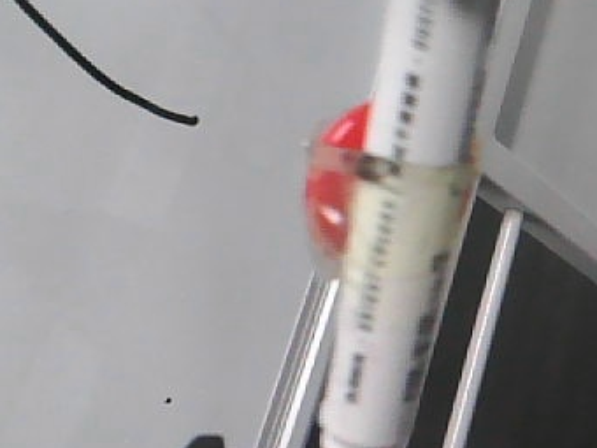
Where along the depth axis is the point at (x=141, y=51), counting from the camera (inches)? 11
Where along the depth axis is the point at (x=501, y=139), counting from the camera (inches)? 16
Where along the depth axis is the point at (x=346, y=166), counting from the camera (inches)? 5
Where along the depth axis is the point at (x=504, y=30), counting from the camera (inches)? 16
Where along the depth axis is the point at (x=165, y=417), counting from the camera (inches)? 12
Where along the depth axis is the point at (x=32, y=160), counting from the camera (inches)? 10
